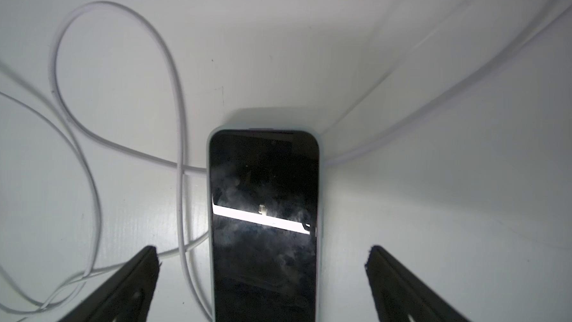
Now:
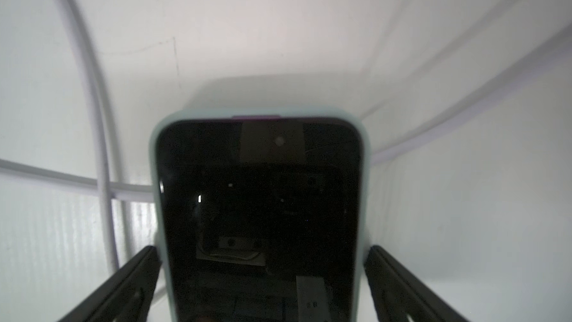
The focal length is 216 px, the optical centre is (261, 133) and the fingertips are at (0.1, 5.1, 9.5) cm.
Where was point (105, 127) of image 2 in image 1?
[183, 134]
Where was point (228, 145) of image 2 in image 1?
[248, 148]
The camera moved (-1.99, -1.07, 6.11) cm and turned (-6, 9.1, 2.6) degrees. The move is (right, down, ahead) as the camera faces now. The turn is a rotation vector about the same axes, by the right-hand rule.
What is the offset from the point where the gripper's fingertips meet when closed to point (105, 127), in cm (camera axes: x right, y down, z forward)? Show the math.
Match in image 1: (183, 134)
Lens distortion: small
Without the rotation = (183, 134) rotated by (6, -9.1, -2.6) degrees = (141, 115)
Parallax in x = 141 - 105 = 36 px
Pixels from centre = 141 - 261 = -120 px
Depth = (focal length * move right - pixels from centre * move ahead) / parallax = (216 * (-1.99) - (-120) * 6.11) / 36 = (-429.84 - (-733.2)) / 36 = 303.36 / 36 = 8.4 cm
Right of the camera = (x - centre x) * depth / focal length = (105 - 261) * 8.4 / 216 = -6.1 cm
Down from the camera = (y - centre y) * depth / focal length = (127 - 133) * 8.4 / 216 = -0.2 cm
Offset = (right, down, depth) - fingertips = (-6.1, -0.2, 8.4) - (0.1, 5.1, 9.5) = (-6.2, -5.3, -1.1) cm
Would closing now pinch that exact spot? no
